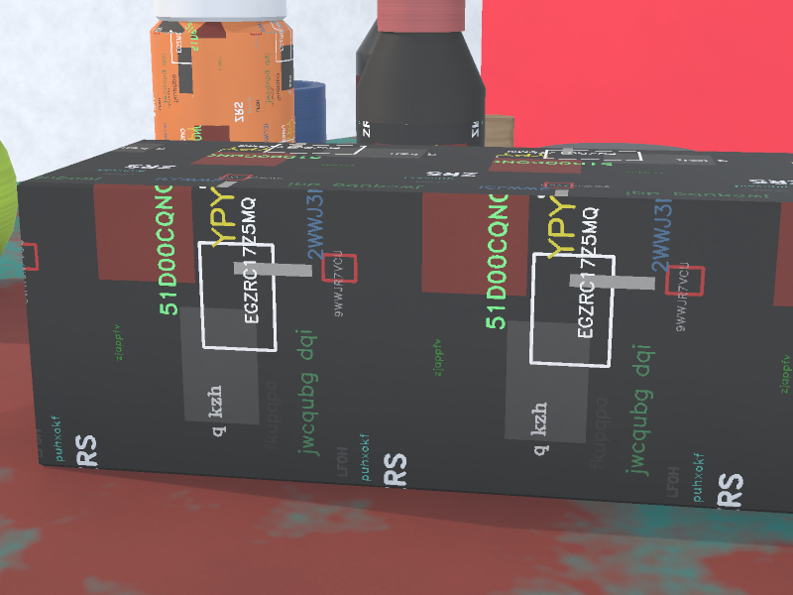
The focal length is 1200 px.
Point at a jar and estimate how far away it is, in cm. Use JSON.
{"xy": [223, 70], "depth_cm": 57.6}
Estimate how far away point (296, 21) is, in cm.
374.1
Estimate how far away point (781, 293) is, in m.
0.241
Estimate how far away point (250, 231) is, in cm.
25.5
